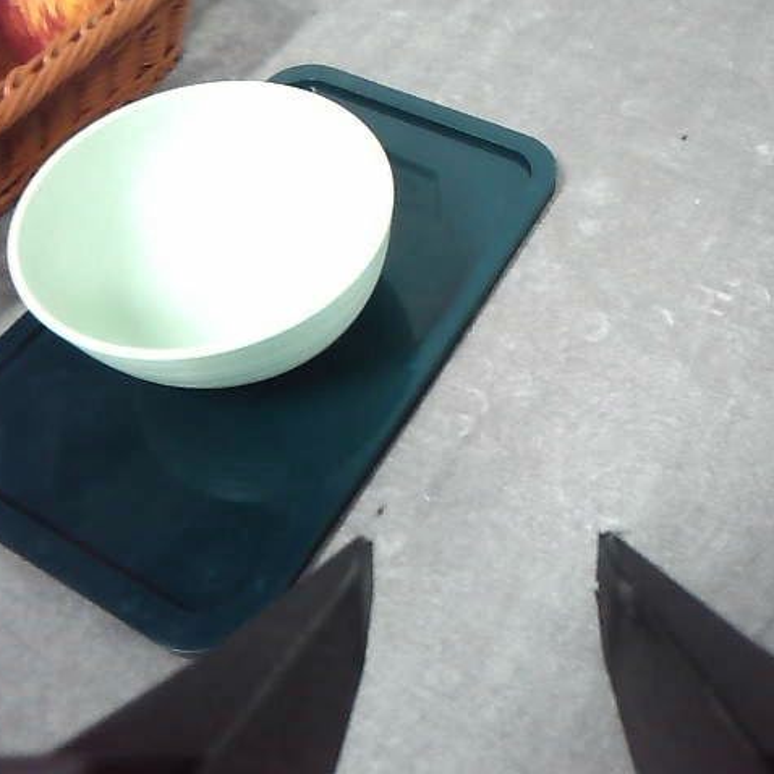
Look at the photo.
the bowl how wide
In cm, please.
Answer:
12.6 centimeters
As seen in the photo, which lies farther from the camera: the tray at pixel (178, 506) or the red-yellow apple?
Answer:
the red-yellow apple
